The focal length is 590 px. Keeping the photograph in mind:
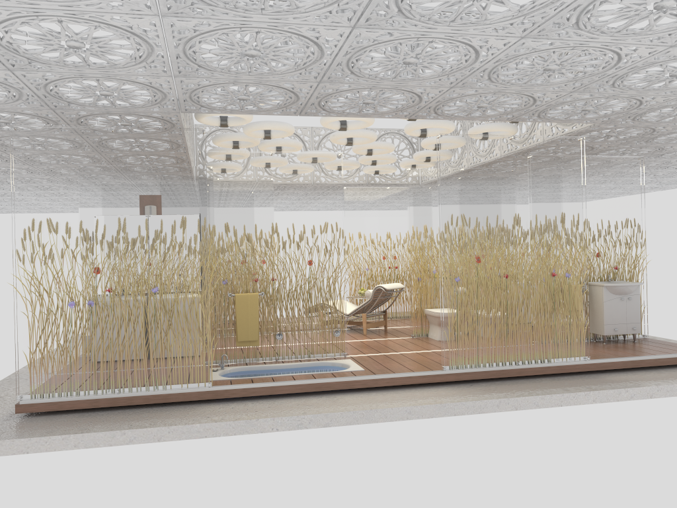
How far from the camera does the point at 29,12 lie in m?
3.47

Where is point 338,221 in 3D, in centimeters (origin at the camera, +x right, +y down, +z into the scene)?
(0, -41, 747)

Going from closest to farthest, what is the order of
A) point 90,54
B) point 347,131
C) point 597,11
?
point 597,11, point 90,54, point 347,131

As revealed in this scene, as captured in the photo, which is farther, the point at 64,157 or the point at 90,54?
the point at 64,157

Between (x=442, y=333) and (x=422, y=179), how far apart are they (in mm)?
3242

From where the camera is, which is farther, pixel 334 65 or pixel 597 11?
pixel 334 65

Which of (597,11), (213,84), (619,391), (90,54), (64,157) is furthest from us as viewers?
(619,391)

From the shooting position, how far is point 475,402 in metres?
5.78

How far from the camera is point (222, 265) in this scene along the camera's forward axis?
7157mm

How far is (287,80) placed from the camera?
16.3ft

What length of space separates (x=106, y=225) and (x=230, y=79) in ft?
6.50

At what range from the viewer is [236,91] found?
5276mm

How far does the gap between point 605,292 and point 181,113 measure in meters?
5.91

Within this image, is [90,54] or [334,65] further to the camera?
[334,65]

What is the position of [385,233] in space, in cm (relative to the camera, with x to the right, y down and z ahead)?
(91, -41, 1150)

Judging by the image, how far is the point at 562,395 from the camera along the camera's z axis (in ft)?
19.6

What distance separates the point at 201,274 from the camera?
5.89 metres

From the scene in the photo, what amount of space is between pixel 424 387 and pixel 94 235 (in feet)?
12.3

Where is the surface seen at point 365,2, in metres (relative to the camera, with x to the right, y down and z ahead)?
(0.16, -1.48, 3.46)

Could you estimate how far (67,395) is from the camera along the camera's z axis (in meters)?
5.62

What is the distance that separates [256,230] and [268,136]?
179 cm

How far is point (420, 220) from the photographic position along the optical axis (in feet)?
29.6

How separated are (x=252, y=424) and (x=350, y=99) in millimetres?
3168
